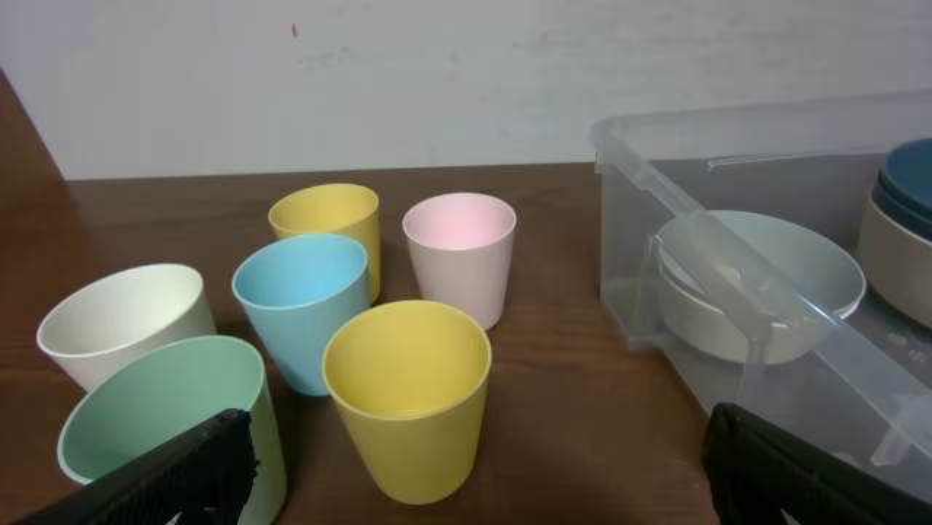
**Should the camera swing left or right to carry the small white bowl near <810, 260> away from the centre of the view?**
left

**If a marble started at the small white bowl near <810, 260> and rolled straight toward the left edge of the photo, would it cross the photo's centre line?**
yes

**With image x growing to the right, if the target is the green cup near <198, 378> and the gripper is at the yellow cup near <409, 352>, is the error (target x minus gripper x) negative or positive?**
negative

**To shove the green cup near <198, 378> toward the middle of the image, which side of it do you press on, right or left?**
left

